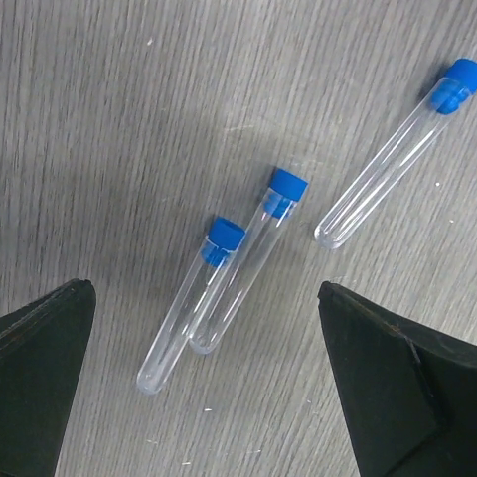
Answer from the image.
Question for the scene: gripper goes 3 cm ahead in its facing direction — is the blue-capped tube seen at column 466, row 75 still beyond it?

yes

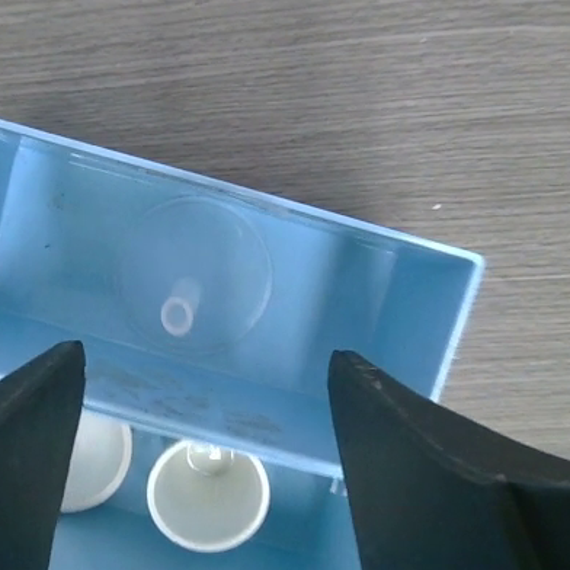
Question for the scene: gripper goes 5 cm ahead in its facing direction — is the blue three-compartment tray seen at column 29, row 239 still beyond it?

yes

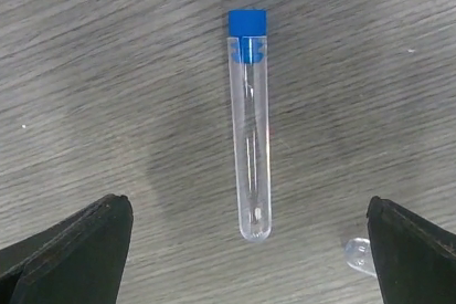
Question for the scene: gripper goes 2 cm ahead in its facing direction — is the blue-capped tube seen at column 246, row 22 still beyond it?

yes

